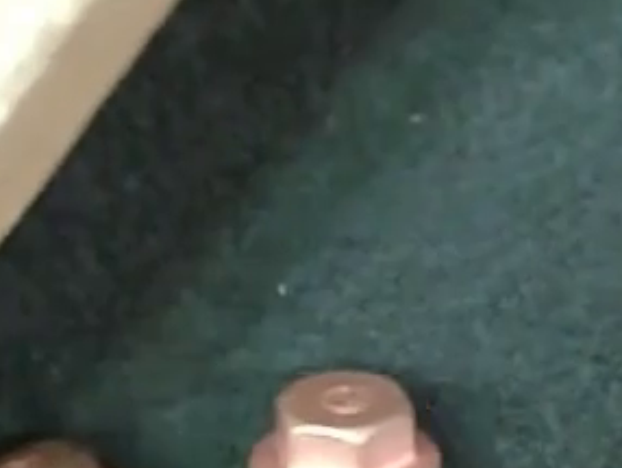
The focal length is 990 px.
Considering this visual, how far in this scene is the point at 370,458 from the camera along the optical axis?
0.11 m

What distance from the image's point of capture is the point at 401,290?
12.2 cm

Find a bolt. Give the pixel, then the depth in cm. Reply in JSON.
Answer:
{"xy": [344, 449], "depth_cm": 10.5}

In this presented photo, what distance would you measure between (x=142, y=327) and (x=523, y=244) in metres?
0.05

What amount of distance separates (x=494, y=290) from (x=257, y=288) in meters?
0.03

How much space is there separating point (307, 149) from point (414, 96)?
1.4 centimetres

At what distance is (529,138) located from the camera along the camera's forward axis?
11.4 centimetres

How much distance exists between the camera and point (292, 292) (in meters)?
0.12

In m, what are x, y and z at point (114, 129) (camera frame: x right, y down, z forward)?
(-0.023, -0.012, 0.120)

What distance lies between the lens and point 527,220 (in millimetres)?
117

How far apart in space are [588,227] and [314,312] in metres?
0.04

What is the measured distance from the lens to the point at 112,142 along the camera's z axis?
120 mm

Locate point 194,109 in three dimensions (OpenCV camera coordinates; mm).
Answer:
(-13, -14, 118)

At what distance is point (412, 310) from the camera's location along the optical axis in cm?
12.2

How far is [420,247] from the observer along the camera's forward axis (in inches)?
4.72
